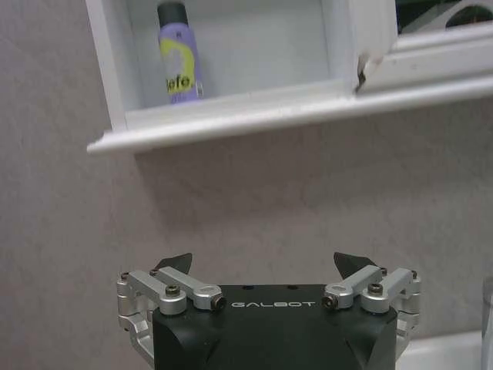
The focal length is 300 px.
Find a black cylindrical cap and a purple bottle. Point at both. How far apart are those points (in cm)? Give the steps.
Black cylindrical cap: at (172, 11), depth ≈ 35.4 cm
Purple bottle: at (177, 38), depth ≈ 35.3 cm
Offset in the image plane ≈ 3.4 cm
Depth offset = 35.4 - 35.3 = 0.1 cm
Distance = sqrt(offset in the image plane^2 + depth offset^2) = sqrt(3.4^2 + 0.1^2) = 3.4 cm
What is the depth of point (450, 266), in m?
0.473
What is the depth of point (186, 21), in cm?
36.3
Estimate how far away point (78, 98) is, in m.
0.439
